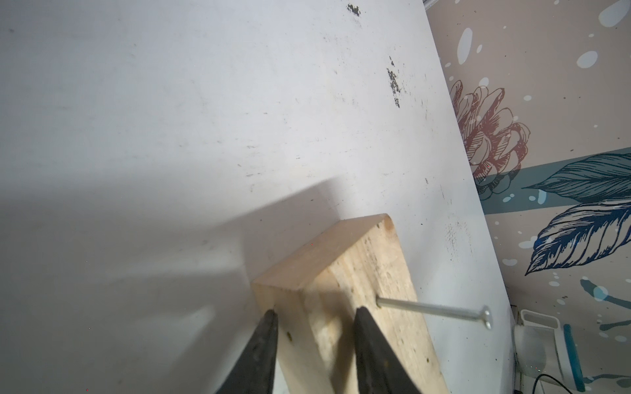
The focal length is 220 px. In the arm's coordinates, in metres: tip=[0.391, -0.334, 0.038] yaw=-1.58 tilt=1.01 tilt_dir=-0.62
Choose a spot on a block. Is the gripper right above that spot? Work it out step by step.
Block: at (341, 290)
Where the gripper would land: (314, 318)
Offset right in the image: about 0.003 m
Offset up in the image: about 0.011 m
Image right, in the arm's axes = (cos(yaw), sin(yaw)) = (cos(-1.58), sin(-1.58)) = (-0.009, -1.000)
Image up, in the arm's axes = (-sin(yaw), cos(yaw)) = (1.000, -0.009)
Move = offset right * image right + offset up * image up = 0.003 * (-0.009, -1.000) + 0.011 * (1.000, -0.009) = (0.011, -0.003) m
New position = tip + move = (0.391, -0.334) + (0.011, -0.003) = (0.402, -0.337) m
Length of the move = sqrt(0.011^2 + (-0.003)^2) = 0.011 m
Lined up (within 0.02 m)? 0.011 < 0.02, so yes
